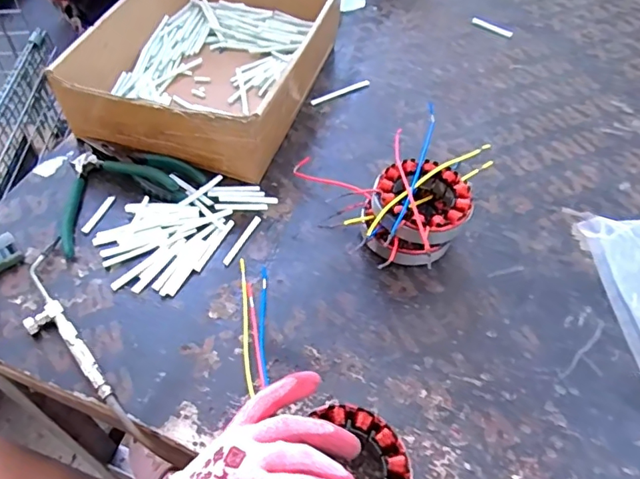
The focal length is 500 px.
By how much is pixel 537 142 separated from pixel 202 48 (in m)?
0.446

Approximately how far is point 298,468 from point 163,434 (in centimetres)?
12.5

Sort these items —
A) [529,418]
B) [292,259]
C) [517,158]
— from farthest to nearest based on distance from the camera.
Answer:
[517,158]
[292,259]
[529,418]

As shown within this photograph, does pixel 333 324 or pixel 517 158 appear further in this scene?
pixel 517 158

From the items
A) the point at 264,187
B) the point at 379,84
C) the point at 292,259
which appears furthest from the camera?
the point at 379,84

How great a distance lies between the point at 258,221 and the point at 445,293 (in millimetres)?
192

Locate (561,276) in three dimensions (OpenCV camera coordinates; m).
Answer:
(0.224, 0.035, 0.490)

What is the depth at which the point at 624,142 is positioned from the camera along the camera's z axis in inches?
24.19

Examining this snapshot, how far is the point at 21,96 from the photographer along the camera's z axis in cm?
97.6

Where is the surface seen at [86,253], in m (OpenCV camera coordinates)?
(-0.226, 0.013, 0.464)

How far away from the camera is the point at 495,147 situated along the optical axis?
0.598 m

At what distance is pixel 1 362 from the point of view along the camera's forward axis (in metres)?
0.395

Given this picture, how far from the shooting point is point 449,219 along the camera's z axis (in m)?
0.444

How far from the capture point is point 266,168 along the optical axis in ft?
1.803

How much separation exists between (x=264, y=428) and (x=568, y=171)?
45.0cm

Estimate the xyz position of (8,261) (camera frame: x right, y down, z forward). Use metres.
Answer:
(-0.291, 0.021, 0.445)

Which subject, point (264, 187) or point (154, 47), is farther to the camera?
point (154, 47)

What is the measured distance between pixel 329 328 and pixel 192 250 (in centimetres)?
15.1

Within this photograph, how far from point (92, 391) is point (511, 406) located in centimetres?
33.0

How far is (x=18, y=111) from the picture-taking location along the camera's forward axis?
966 mm

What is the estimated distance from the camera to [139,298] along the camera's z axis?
44.1 cm

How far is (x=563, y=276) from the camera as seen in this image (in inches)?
19.33

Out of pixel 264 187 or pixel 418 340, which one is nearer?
pixel 418 340
